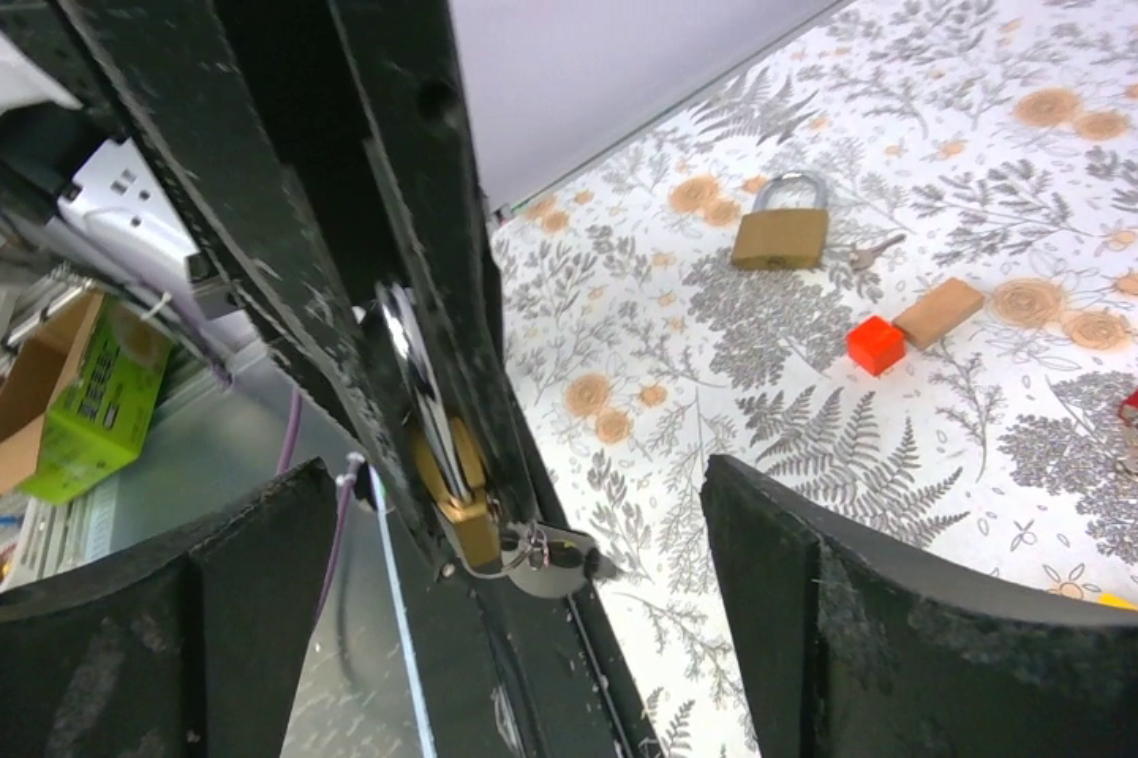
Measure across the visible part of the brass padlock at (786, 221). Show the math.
Actual size ~ 6.4 cm
Endpoints: (742, 221), (827, 221)
Size in pixels = 827 - 742 = 85 px
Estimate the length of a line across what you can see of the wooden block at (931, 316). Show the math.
Actual size ~ 5.3 cm
Endpoints: (905, 336), (972, 288)
Size in pixels = sqrt((972 - 905)**2 + (336 - 288)**2) = 82 px
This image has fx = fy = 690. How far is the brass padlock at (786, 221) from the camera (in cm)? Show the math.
Depth = focal length * actual size / size in pixels = 690 * 6.4 / 85 = 52.0 cm
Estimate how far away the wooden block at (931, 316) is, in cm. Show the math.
Depth = focal length * actual size / size in pixels = 690 * 5.3 / 82 = 44.6 cm
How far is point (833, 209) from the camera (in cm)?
54.3
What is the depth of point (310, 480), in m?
0.132
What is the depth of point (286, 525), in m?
0.118
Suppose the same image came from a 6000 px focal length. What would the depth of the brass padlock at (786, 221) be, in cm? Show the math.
Depth = focal length * actual size / size in pixels = 6000 * 6.4 / 85 = 451.8 cm
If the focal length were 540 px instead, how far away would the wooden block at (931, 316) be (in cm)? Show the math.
Depth = focal length * actual size / size in pixels = 540 * 5.3 / 82 = 34.9 cm
